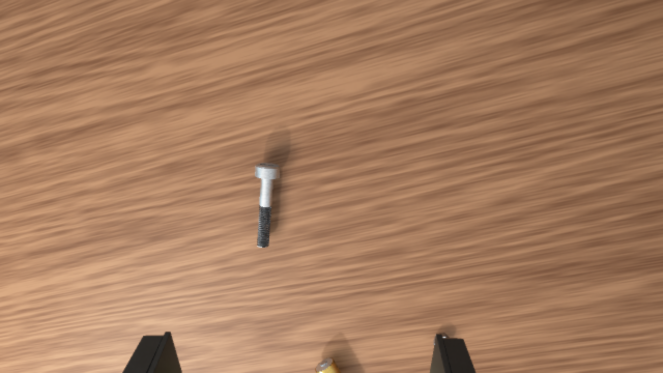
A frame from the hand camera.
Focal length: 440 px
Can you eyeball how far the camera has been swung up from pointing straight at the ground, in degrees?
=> 16 deg
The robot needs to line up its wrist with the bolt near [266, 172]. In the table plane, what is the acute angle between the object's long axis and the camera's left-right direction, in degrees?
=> 84 deg
